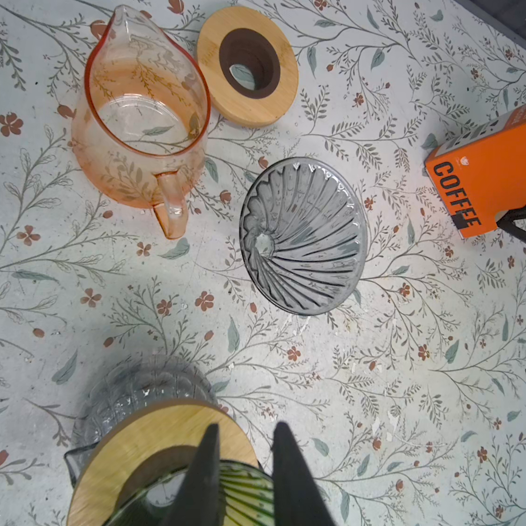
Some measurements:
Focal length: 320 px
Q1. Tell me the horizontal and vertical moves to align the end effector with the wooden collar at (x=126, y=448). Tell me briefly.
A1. Correction is 2.3 in left and 2.5 in down.

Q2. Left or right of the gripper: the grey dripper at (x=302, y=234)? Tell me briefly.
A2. The answer is right.

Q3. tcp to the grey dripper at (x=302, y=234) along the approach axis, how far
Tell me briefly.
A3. 8.5 in.

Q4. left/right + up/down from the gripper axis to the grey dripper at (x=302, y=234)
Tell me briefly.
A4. It's 2.2 in right and 1.0 in down.

